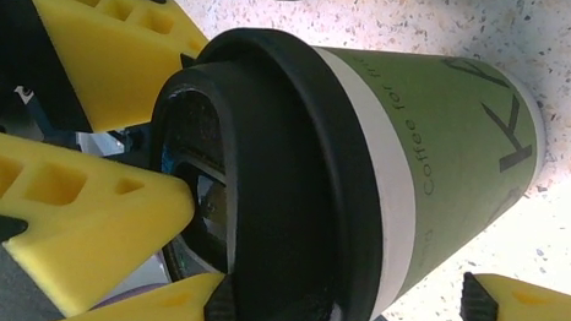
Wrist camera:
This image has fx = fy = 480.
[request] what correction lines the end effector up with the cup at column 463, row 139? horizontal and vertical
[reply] Move 3.0 cm right and 1.2 cm up.
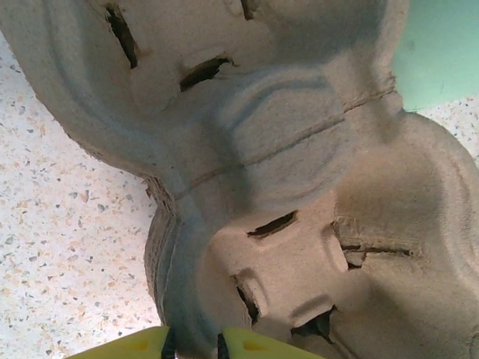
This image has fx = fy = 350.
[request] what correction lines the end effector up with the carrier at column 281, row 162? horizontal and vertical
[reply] Move 2.2 cm right and 4.4 cm up.
